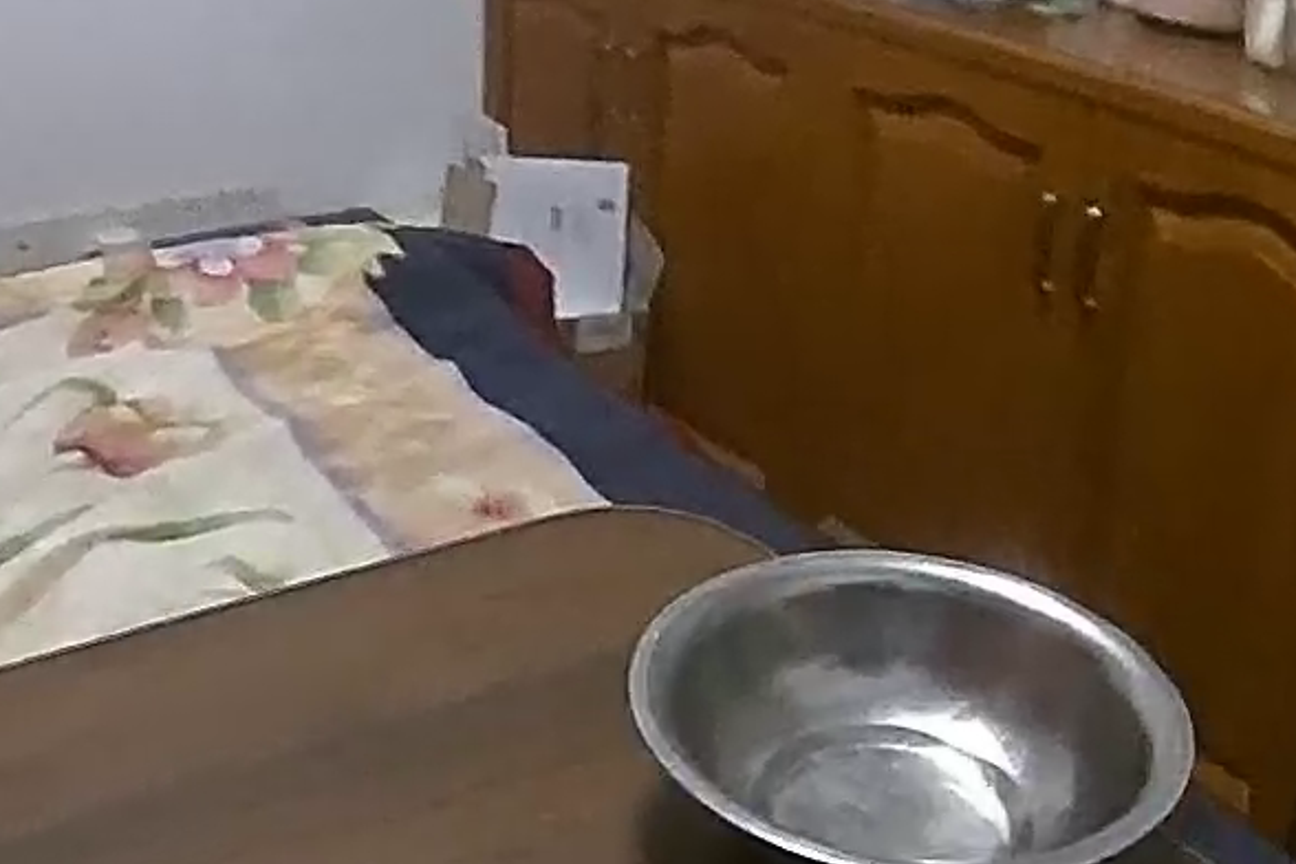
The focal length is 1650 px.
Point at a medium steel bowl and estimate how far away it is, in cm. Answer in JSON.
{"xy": [904, 721], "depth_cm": 42.8}
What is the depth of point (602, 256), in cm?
215.7
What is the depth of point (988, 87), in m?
1.545
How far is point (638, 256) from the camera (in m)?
2.155
